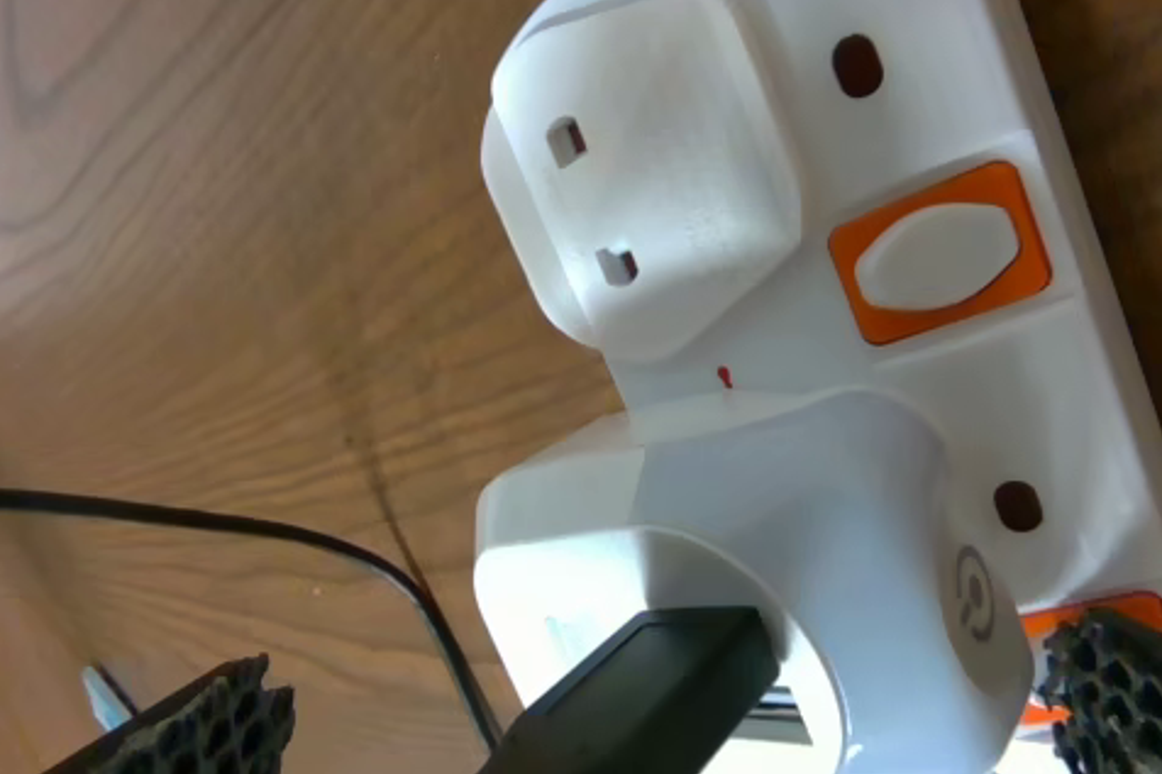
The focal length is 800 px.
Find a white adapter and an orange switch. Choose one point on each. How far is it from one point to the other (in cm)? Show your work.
White adapter: at (840, 560), depth ≈ 7.4 cm
Orange switch: at (938, 247), depth ≈ 8.9 cm
Difference in the image plane ≈ 3.6 cm
Depth difference = 8.9 − 7.4 = 1.5 cm
Distance = √(difference in the image plane² + depth difference²) = √(3.6² + 1.5²) = 3.9 cm
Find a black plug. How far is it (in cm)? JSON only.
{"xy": [621, 694], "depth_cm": 7.0}
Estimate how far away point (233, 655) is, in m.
0.364
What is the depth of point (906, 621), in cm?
7.3
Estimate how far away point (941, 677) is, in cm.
7.3
